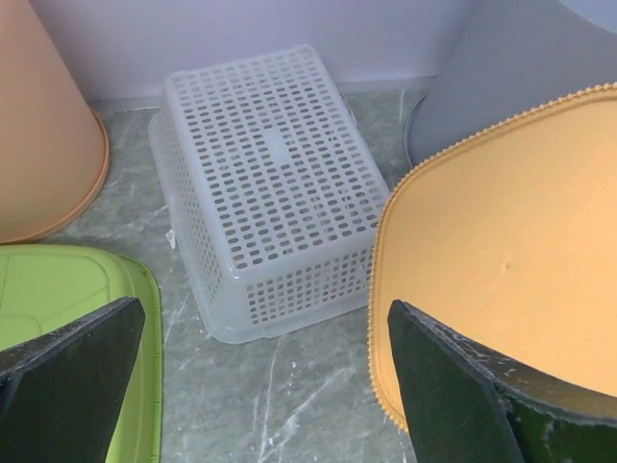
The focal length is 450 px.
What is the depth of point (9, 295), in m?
0.437
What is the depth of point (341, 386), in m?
0.494
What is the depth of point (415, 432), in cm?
12.0
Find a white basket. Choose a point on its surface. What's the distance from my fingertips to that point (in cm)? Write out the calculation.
Where the fingertips would meet: pixel (263, 306), depth ≈ 14.9 cm
White basket: pixel (275, 190), depth ≈ 47.5 cm
Forward = object depth - fingertip depth = 47.5 - 14.9 = 32.6 cm
Right of the fingertips ≈ -0.1 cm
Down from the fingertips ≈ -8.3 cm
Total distance = √(forward² + right² + down²) = √(32.6² + (-0.1)² + (-8.3)²) = 33.6 cm
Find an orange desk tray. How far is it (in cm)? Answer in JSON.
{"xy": [610, 213], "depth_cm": 23.1}
